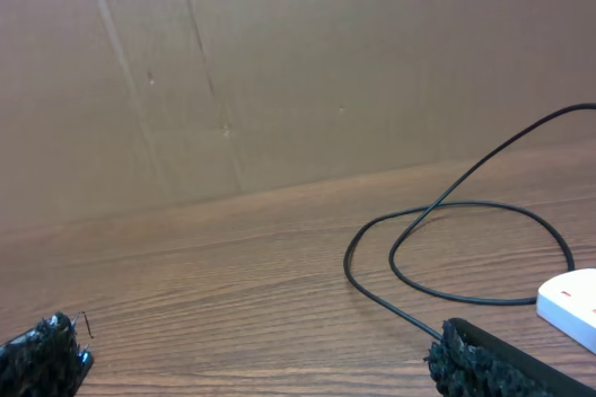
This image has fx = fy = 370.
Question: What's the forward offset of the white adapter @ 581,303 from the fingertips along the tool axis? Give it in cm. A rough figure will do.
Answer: 14 centimetres.

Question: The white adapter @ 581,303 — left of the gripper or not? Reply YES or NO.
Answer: NO.

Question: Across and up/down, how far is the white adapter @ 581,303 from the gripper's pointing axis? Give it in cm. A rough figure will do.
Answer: 24 centimetres right, 11 centimetres down.

